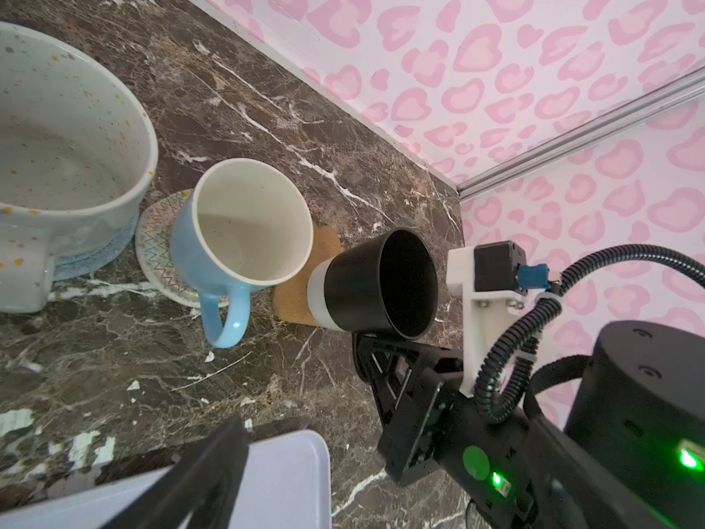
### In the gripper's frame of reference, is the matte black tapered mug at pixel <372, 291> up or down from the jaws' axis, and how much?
Down 3.1 cm.

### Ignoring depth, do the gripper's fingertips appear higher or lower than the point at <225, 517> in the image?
Higher.

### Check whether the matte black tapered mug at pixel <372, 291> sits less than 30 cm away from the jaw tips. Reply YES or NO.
YES.

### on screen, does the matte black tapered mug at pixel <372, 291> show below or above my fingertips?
Above.

